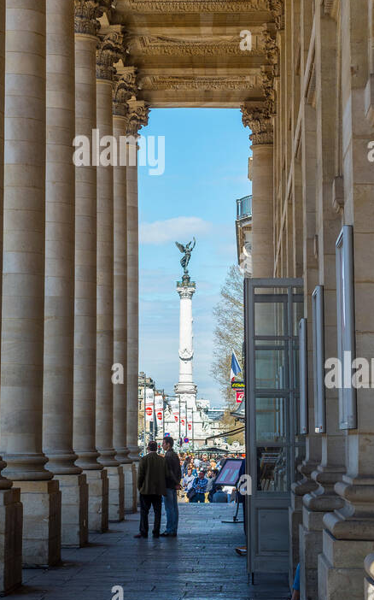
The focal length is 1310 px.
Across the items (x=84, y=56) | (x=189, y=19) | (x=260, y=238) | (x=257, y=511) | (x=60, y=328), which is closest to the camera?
(x=257, y=511)

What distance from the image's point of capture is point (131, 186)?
59.4 metres

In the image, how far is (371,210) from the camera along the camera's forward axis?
14.1 metres

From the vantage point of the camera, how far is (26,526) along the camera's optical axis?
28443mm

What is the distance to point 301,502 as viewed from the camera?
23.8 meters

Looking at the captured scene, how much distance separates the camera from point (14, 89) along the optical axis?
29451mm

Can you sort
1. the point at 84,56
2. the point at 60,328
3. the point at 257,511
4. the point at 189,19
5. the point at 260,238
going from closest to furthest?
the point at 257,511 → the point at 60,328 → the point at 84,56 → the point at 189,19 → the point at 260,238

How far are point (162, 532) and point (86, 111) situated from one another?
13.5 m

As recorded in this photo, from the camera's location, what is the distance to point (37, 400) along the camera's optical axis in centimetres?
2915

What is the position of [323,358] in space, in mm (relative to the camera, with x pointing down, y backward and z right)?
(816, -18771, 1915)

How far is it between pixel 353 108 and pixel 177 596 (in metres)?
12.0

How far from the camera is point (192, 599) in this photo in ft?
76.9

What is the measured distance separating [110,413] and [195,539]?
11.4 meters

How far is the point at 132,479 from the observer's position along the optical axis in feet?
173

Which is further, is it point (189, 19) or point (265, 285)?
point (189, 19)

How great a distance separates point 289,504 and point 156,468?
9.51 meters

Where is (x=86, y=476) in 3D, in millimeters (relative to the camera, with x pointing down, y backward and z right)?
(5038, -38065, -2885)

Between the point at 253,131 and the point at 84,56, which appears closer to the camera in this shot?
the point at 84,56

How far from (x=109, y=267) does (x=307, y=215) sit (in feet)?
79.5

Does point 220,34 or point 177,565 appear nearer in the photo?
point 177,565

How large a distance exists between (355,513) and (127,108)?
44985mm

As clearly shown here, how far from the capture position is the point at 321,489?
19.2 metres

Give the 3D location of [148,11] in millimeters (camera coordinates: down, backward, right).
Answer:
(-11373, -51202, -1515)
